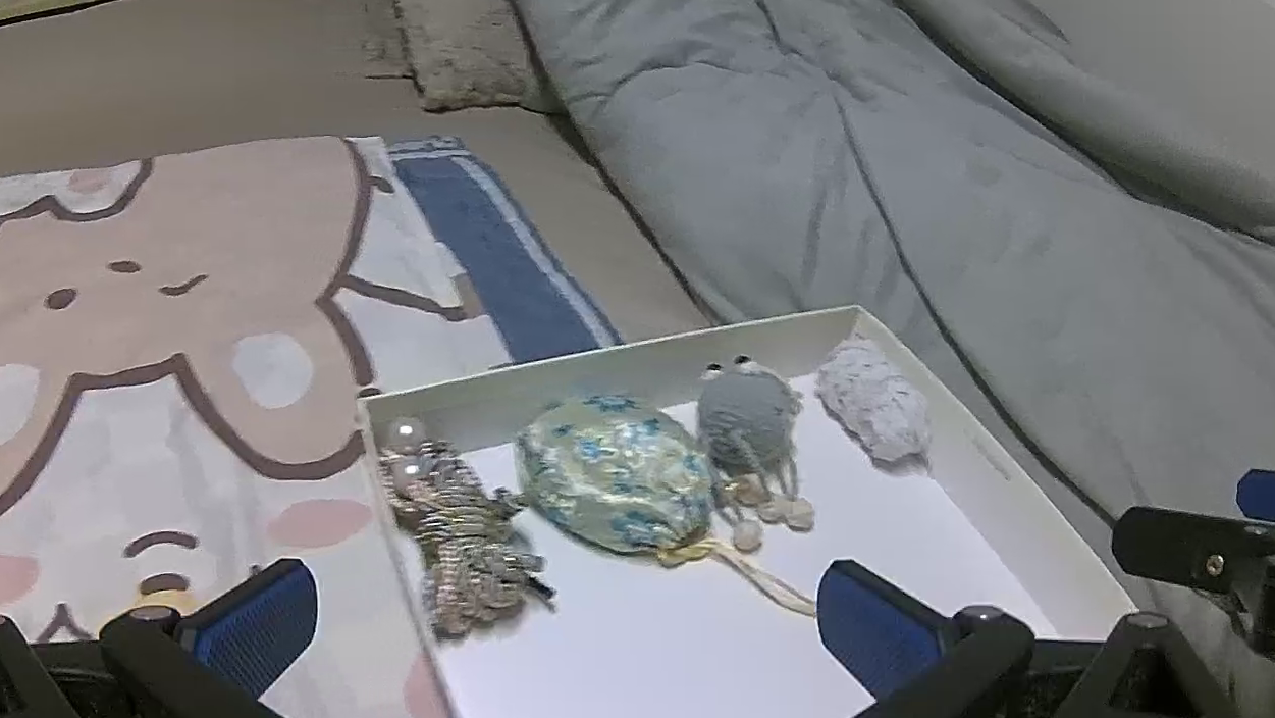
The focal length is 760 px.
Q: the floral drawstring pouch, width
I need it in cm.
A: It measures about 9.3 cm.
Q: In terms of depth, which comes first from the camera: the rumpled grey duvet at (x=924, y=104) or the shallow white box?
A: the shallow white box
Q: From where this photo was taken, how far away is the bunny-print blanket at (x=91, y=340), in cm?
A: Maybe 39.8 cm.
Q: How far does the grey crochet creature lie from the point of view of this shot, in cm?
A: I'd estimate 38.1 cm.
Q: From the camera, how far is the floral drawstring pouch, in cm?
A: Around 36.1 cm.
